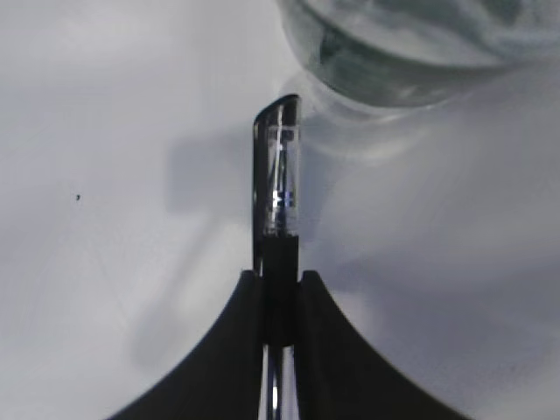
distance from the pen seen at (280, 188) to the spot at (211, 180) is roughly 3.5 centimeters
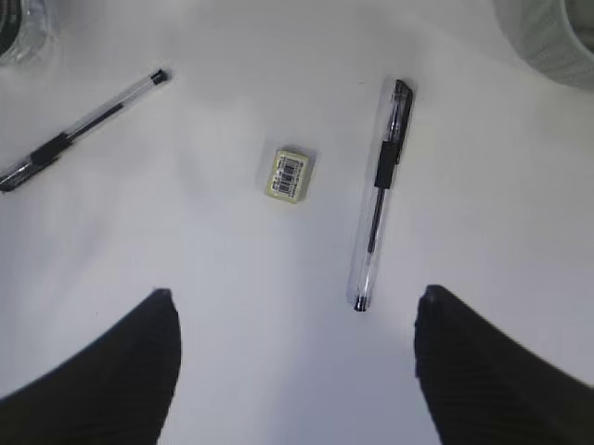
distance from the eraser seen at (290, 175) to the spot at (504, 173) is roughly 13.4 centimeters
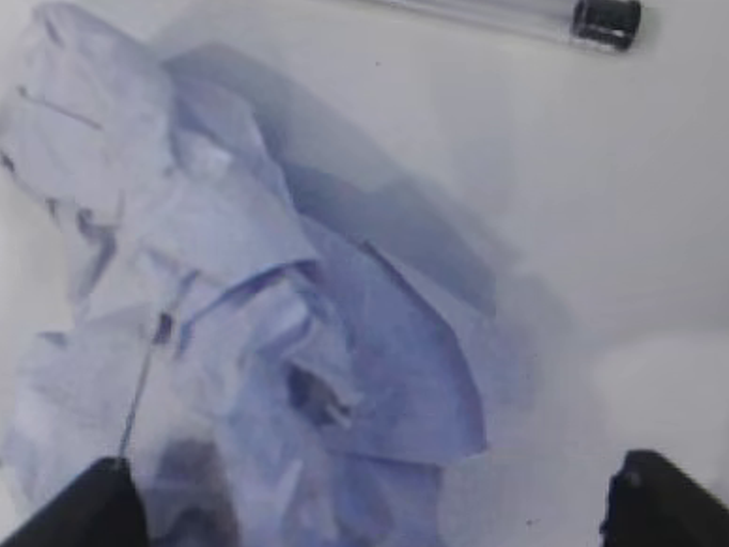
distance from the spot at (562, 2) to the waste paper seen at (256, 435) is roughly 9.0 centimeters
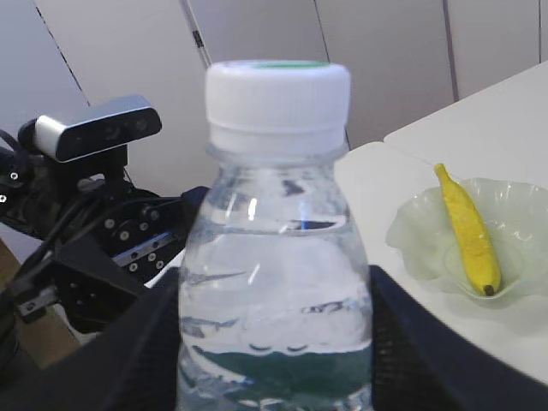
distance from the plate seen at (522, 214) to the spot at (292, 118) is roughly 58.4 centimeters
